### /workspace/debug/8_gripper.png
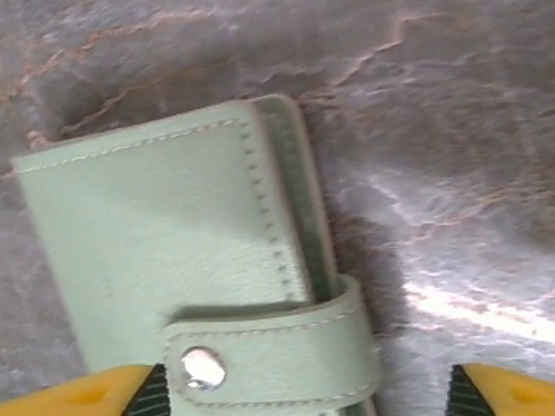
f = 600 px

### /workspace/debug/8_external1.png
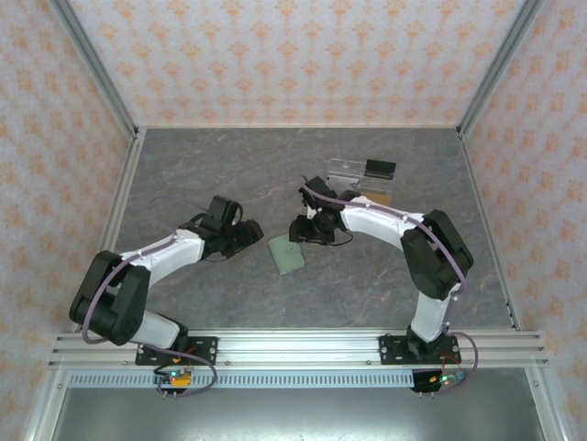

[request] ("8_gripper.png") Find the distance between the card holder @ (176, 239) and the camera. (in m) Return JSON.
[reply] {"estimate_m": 0.126}
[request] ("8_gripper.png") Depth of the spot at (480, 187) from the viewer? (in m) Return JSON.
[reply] {"estimate_m": 0.115}
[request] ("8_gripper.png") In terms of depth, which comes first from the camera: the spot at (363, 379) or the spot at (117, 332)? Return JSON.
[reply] {"estimate": "spot at (363, 379)"}
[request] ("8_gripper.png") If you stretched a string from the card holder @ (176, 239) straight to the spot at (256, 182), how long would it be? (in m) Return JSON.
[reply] {"estimate_m": 0.023}
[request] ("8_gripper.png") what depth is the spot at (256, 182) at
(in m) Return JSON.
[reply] {"estimate_m": 0.115}
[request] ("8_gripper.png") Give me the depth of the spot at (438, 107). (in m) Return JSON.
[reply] {"estimate_m": 0.114}
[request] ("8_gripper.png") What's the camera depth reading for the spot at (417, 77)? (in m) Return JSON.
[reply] {"estimate_m": 0.114}
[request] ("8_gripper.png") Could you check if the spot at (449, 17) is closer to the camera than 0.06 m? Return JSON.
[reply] {"estimate": false}
